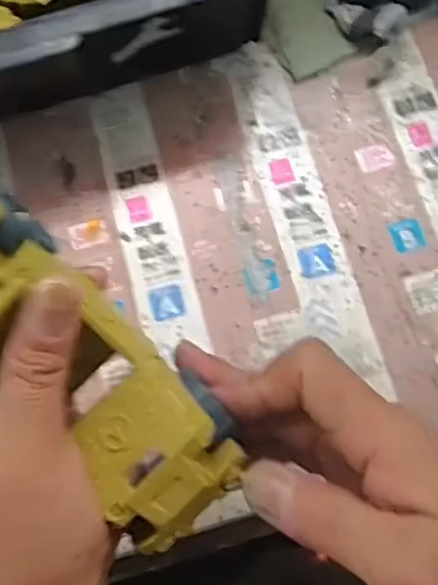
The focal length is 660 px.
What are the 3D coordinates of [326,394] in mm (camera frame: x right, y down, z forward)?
(41, 37, 255)

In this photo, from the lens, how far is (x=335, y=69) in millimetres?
428

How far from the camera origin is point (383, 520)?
24.2 cm

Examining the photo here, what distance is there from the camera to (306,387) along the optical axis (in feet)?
0.85

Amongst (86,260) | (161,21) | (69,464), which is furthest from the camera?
(86,260)

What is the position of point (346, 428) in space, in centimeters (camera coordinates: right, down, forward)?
(4.7, 4.9, 25.3)

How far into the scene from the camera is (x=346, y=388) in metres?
0.26

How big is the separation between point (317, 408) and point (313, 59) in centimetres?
26.6

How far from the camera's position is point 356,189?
416 mm

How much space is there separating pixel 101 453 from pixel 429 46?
34.7 centimetres

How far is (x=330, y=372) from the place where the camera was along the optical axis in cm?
25.7

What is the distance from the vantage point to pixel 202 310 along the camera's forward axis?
1.321 feet

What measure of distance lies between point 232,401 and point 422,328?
0.17 m

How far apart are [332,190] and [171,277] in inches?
4.59

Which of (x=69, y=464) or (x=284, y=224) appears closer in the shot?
(x=69, y=464)

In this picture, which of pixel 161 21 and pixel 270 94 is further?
pixel 270 94

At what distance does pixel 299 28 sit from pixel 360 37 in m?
0.04

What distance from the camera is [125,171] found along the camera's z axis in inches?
16.51

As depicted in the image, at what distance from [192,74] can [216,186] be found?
8.4 centimetres

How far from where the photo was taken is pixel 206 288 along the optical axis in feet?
1.33

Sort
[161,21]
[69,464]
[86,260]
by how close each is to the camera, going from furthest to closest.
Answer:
1. [86,260]
2. [161,21]
3. [69,464]

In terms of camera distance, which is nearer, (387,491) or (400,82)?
(387,491)

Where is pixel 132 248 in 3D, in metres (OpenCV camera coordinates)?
(-0.054, -0.029, 0.411)
